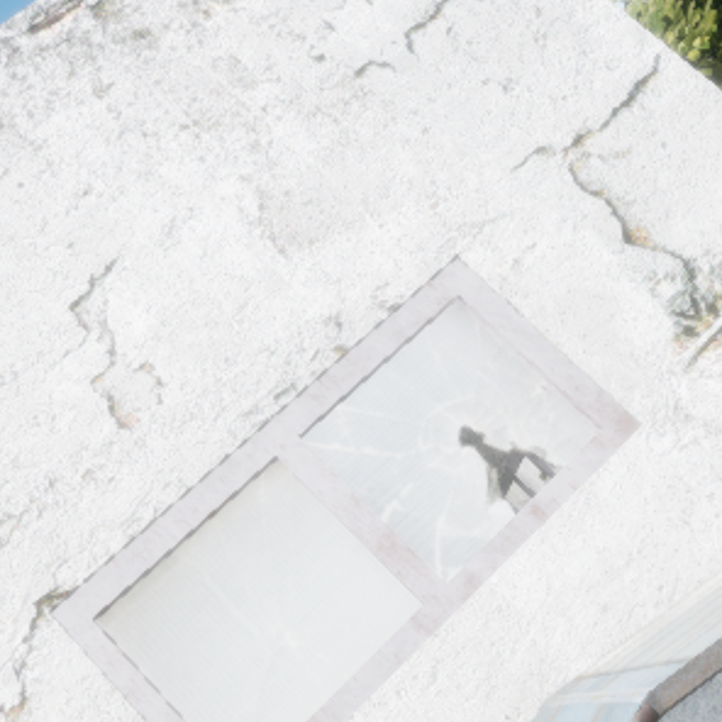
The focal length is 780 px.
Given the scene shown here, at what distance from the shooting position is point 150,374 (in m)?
4.12

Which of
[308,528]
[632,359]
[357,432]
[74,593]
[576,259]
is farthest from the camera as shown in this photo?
[308,528]

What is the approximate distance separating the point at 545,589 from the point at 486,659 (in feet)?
1.44

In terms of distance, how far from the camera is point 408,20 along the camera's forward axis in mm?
4981

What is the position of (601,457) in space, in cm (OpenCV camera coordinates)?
(122, 50, 382)

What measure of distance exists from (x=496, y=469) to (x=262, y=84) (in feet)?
26.9

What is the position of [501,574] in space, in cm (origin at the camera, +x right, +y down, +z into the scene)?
(67, 103, 357)

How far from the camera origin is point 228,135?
4.70 meters

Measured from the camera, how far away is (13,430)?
4.03m

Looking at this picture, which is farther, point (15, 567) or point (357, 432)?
point (357, 432)

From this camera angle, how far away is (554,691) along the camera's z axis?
3316mm

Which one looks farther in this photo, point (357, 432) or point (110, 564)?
point (357, 432)

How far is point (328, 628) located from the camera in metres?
20.8

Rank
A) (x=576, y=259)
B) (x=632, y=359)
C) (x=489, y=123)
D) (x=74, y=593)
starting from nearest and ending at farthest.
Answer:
(x=74, y=593)
(x=632, y=359)
(x=576, y=259)
(x=489, y=123)

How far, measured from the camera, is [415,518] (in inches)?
776

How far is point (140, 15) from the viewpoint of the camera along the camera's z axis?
16.6ft

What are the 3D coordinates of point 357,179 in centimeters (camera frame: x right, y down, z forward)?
(1, -94, 454)

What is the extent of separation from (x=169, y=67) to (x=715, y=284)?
326cm

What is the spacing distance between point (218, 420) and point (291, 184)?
1395mm

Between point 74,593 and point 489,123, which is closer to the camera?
point 74,593

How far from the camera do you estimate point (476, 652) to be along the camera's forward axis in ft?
11.2

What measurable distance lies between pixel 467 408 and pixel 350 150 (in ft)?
22.7

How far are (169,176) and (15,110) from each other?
947 mm
